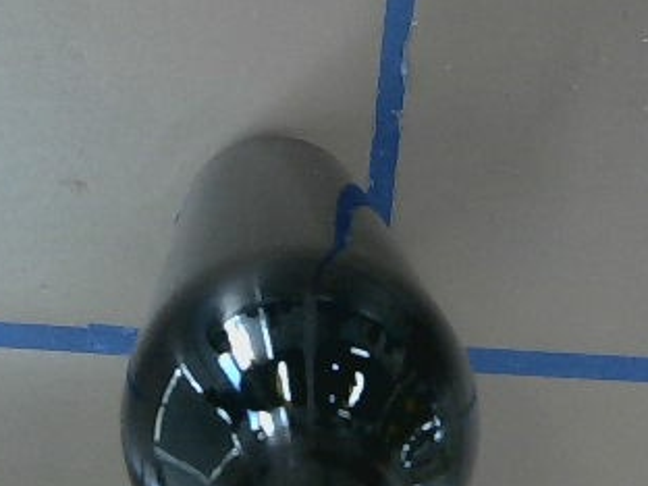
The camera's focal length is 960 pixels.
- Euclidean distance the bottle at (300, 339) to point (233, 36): 16.6cm
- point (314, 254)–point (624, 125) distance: 17.7cm
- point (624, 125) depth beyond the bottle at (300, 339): 15.6cm
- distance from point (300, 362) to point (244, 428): 1.7cm
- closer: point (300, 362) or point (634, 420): point (300, 362)
